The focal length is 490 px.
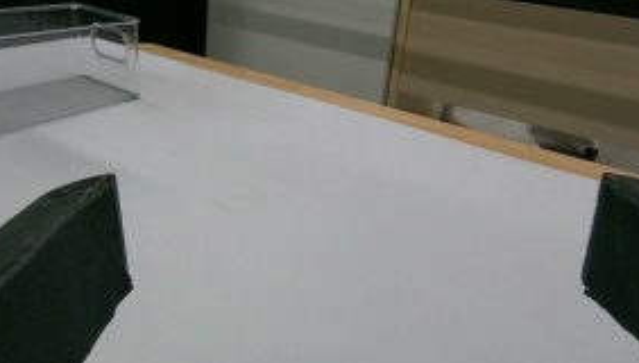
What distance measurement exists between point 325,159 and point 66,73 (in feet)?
0.736

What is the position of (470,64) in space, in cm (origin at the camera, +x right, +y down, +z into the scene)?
(43.7, -34.0, 142.3)

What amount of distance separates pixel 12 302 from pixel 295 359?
0.157 m

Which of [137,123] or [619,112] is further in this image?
[619,112]

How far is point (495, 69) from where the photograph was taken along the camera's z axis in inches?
54.76

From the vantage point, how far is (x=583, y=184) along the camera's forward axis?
0.377 m

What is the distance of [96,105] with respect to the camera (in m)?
0.431

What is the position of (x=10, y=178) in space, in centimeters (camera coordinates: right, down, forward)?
(-19.9, -0.2, 31.2)

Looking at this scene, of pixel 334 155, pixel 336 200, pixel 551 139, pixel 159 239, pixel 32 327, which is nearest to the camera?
pixel 32 327

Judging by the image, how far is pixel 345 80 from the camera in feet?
5.314

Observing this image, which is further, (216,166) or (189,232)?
(216,166)

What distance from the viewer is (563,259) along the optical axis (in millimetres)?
286

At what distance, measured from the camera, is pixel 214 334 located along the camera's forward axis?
21.2 cm

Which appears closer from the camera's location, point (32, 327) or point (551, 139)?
point (32, 327)

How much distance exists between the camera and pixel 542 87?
1.344 metres

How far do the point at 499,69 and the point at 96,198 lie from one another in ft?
4.748

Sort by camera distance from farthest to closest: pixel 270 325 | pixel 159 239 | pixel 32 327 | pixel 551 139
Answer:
1. pixel 551 139
2. pixel 159 239
3. pixel 270 325
4. pixel 32 327

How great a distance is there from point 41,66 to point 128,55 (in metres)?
0.084

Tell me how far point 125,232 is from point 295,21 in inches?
58.23

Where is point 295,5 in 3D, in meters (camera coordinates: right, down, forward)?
(-0.079, -0.586, 1.618)

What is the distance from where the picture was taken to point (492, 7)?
4.364ft

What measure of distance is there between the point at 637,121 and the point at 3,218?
140.4 centimetres

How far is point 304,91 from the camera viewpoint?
0.589 meters
